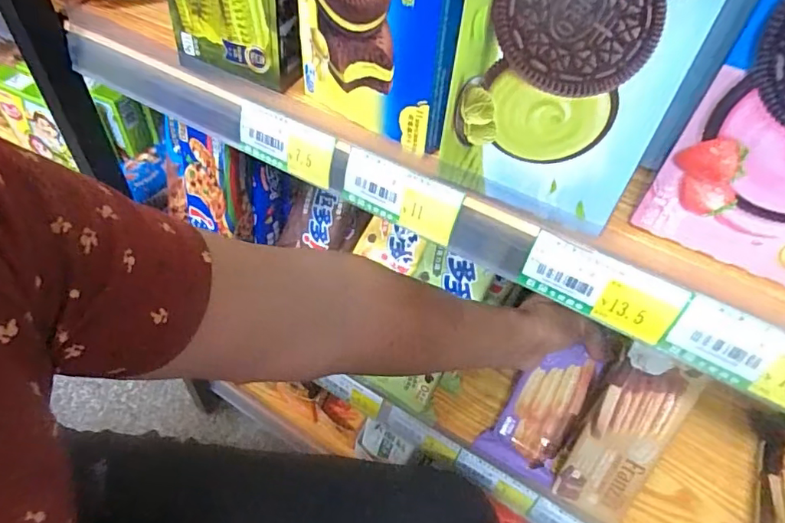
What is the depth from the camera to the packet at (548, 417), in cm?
51.1
